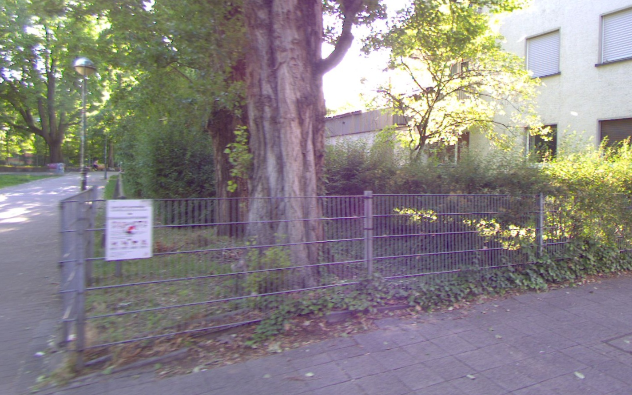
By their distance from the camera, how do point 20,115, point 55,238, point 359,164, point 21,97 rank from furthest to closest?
1. point 20,115
2. point 21,97
3. point 359,164
4. point 55,238

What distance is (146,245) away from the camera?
295 inches

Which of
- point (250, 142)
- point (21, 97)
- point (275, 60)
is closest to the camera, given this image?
point (275, 60)

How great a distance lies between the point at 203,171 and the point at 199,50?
5460 millimetres

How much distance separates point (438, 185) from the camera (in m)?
5.64

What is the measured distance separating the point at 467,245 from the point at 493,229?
2.44ft

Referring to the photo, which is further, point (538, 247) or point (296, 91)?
point (538, 247)

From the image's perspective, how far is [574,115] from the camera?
1180cm

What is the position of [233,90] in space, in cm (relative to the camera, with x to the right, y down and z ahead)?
(-117, -147, 631)

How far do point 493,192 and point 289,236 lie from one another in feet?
8.17

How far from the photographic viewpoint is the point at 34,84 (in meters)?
37.5

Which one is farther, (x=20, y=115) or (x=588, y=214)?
(x=20, y=115)

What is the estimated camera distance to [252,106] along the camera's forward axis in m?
4.87

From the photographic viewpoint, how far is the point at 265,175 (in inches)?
194

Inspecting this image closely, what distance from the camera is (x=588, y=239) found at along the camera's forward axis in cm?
560

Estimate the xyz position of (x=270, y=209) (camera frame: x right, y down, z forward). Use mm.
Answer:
(-487, 124, 4858)

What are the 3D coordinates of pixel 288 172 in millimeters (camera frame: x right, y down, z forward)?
(-293, -264, 4809)

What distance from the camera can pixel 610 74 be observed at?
425 inches

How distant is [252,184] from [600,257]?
4.80m

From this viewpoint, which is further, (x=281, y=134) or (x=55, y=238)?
(x=281, y=134)

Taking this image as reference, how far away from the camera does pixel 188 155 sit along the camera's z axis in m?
10.6

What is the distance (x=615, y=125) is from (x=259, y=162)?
1050 cm

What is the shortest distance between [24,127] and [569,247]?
159 ft
